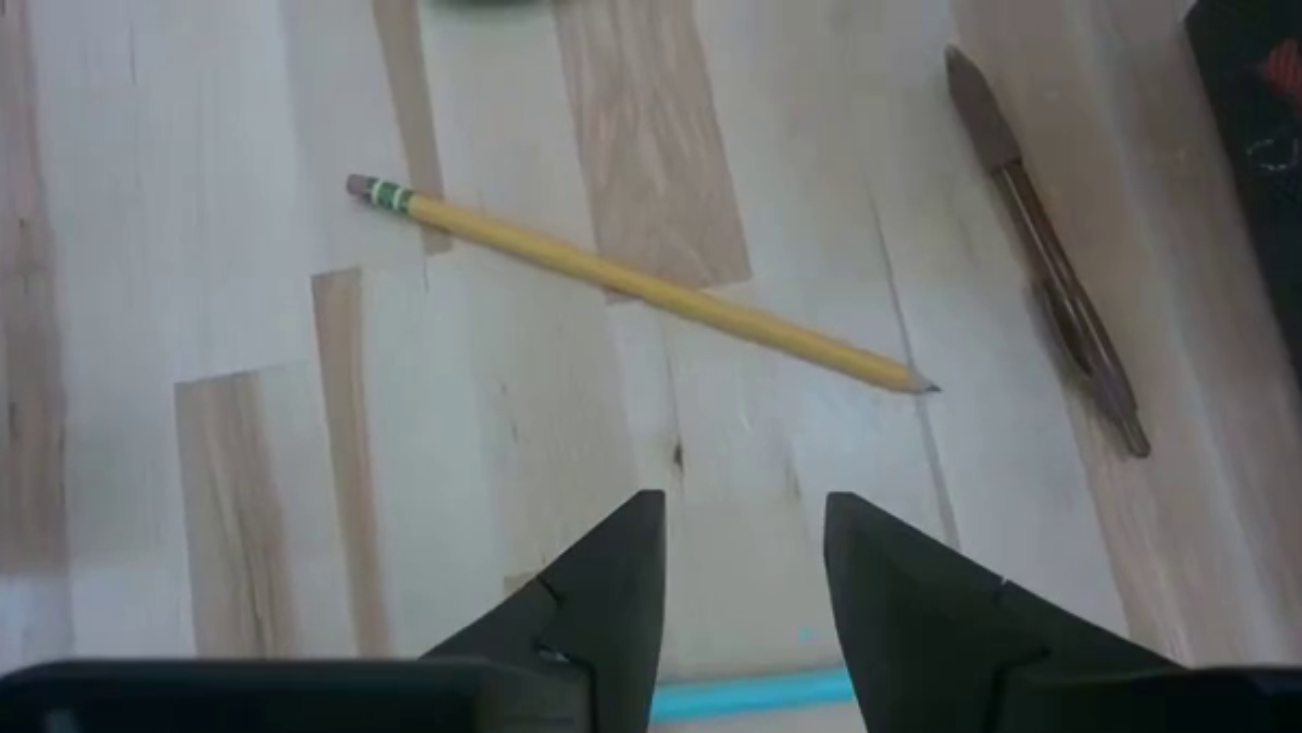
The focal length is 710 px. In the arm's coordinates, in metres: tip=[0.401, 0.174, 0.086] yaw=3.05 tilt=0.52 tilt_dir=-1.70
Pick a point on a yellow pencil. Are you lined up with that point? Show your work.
Yellow pencil: at (737, 318)
Going straight down, the gripper lands at: (709, 512)
Error right in the image ≈ 0.009 m
Error up in the image ≈ 0.059 m
Image right, in the arm's axes = (cos(yaw), sin(yaw)) = (cos(3.05), sin(3.05)) = (-0.996, 0.091)
Image up, in the arm's axes = (-sin(yaw), cos(yaw)) = (-0.091, -0.996)
Move = error right * image right + error up * image up = 0.009 * (-0.996, 0.091) + 0.059 * (-0.091, -0.996) = (-0.014, -0.058) m
Goal = tip + move = (0.401, 0.174) + (-0.014, -0.058) = (0.387, 0.116) m
Length of the move = sqrt((-0.014)^2 + (-0.058)^2) = 0.060 m
Lined up (within 0.02 m)? 0.060 >= 0.02, so no
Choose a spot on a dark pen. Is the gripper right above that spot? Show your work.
Dark pen: at (1077, 325)
Going straight down, the gripper lands at: (709, 512)
Error right in the image ≈ 0.115 m
Error up in the image ≈ 0.059 m
Image right, in the arm's axes = (cos(yaw), sin(yaw)) = (cos(3.05), sin(3.05)) = (-0.996, 0.091)
Image up, in the arm's axes = (-sin(yaw), cos(yaw)) = (-0.091, -0.996)
Move = error right * image right + error up * image up = 0.115 * (-0.996, 0.091) + 0.059 * (-0.091, -0.996) = (-0.120, -0.048) m
Goal = tip + move = (0.401, 0.174) + (-0.120, -0.048) = (0.281, 0.126) m
Length of the move = sqrt((-0.120)^2 + (-0.048)^2) = 0.129 m
Lined up (within 0.02 m)? 0.129 >= 0.02, so no
